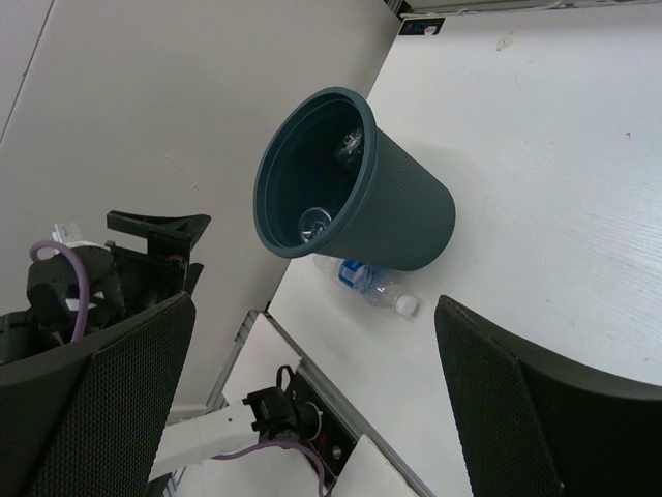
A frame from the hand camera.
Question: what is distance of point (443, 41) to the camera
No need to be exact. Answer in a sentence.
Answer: Point (443, 41) lies at roughly 74 centimeters from the camera.

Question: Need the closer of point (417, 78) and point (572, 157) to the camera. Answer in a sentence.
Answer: Measured from the camera, the closer of point (417, 78) and point (572, 157) is point (572, 157).

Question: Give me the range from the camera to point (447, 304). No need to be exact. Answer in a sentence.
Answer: From the lens, point (447, 304) is about 13 centimeters away.

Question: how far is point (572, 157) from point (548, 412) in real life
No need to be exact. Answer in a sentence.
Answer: The 3D distance between point (548, 412) and point (572, 157) comes to 56 centimeters.

